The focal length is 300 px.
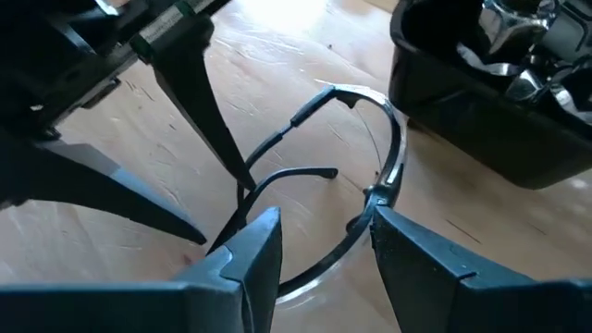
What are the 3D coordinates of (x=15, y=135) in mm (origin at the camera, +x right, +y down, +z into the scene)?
(-95, -11, 99)

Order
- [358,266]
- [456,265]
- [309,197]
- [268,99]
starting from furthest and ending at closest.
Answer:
1. [268,99]
2. [309,197]
3. [358,266]
4. [456,265]

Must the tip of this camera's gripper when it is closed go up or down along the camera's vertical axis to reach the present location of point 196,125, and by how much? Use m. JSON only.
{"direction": "up", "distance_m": 0.037}

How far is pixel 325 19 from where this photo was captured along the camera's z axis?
0.957 feet

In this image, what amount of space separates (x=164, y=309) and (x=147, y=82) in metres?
0.244

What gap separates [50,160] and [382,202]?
4.92 inches

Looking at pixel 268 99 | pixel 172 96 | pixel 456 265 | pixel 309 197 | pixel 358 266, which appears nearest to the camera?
pixel 456 265

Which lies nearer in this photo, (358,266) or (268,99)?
(358,266)

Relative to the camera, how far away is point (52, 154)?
0.103 metres

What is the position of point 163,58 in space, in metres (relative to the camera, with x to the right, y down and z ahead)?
(-0.051, -0.041, 0.111)

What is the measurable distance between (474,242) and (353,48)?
0.184m

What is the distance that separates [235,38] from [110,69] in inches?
7.02

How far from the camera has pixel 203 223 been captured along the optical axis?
16.7 cm

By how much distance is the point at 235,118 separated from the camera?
21.4cm

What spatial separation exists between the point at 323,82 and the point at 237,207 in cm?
12.2

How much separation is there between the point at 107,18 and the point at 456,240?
0.187 meters

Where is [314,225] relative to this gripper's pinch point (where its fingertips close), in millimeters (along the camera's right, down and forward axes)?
(-3, 13, 57)

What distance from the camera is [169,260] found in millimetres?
155

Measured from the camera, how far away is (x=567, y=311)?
3.6 cm

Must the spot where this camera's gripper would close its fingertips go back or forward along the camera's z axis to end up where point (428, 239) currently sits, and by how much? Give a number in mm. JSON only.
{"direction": "back", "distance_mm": 33}

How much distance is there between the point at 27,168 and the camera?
0.329ft

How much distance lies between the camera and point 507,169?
0.417ft

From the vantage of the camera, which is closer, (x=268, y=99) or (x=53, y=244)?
(x=53, y=244)

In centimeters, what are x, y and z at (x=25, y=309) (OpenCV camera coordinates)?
(-3.3, 1.7, 3.6)

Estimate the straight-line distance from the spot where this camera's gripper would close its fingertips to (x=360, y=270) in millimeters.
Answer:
57

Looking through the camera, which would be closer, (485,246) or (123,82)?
(485,246)

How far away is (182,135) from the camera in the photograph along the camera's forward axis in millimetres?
205
